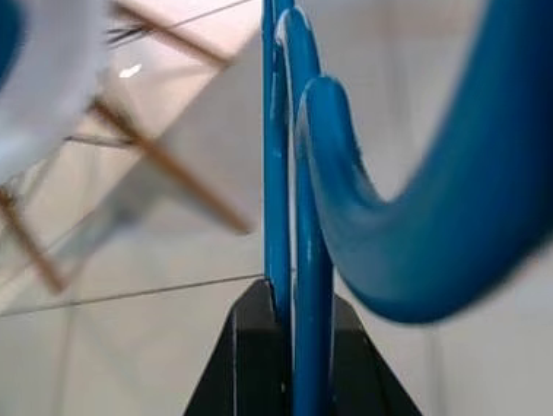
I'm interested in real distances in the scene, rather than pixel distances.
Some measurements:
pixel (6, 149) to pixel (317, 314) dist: 624mm
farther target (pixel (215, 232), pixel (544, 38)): pixel (215, 232)
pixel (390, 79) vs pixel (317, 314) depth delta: 840mm
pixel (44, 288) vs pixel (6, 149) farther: pixel (44, 288)
